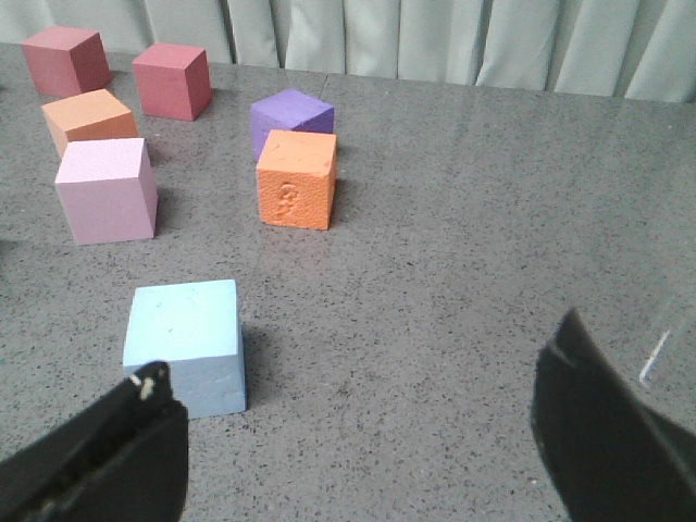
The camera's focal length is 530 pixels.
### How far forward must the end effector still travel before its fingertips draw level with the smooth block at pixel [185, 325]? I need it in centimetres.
17.4 centimetres

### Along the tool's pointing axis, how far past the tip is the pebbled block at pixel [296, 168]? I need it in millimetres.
329 millimetres

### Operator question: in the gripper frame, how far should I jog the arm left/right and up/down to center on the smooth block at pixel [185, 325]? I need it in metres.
left: 0.095 metres / down: 0.079 metres

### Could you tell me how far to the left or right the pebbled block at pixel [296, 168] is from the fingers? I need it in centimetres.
left: 4.4 centimetres

